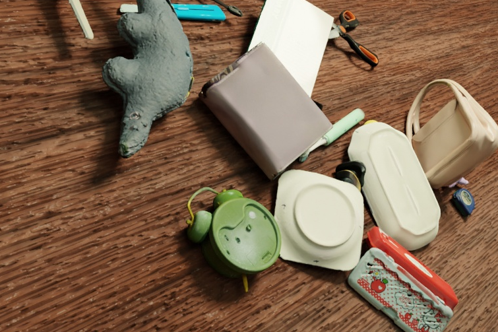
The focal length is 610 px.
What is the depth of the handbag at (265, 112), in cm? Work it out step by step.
Edges: (227, 67), (301, 155)
Physical span across the view ~ 19.9 cm
Apparent span = sqrt((301 - 227)**2 + (155 - 67)**2) = 115 px
Depth = focal length * physical span / apparent span = 610 * 19.9 / 115 = 105.6 cm
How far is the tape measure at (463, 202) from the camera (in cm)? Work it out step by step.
Edges: (454, 191), (471, 214)
Physical span across the view ~ 6.2 cm
Apparent span = sqrt((471 - 454)**2 + (214 - 191)**2) = 29 px
Depth = focal length * physical span / apparent span = 610 * 6.2 / 29 = 130.4 cm
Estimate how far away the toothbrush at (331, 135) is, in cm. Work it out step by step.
Edges: (298, 159), (363, 111)
Physical span across the view ~ 15.8 cm
Apparent span = sqrt((363 - 298)**2 + (159 - 111)**2) = 81 px
Depth = focal length * physical span / apparent span = 610 * 15.8 / 81 = 119.0 cm
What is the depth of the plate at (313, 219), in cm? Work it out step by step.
Edges: (320, 173), (320, 267)
Physical span across the view ~ 15.7 cm
Apparent span = 267 - 173 = 94 px
Depth = focal length * physical span / apparent span = 610 * 15.7 / 94 = 101.9 cm
